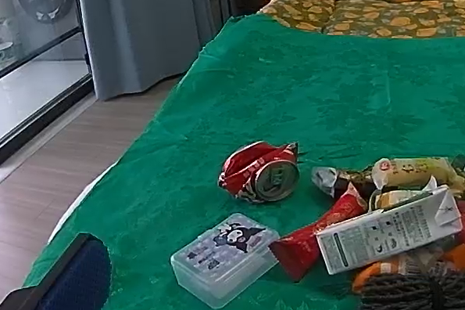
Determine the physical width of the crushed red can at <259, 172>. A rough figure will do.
3 inches wide.

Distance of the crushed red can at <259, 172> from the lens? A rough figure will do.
Looks like 20 inches.

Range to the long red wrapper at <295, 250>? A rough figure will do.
Depth: 17 inches.

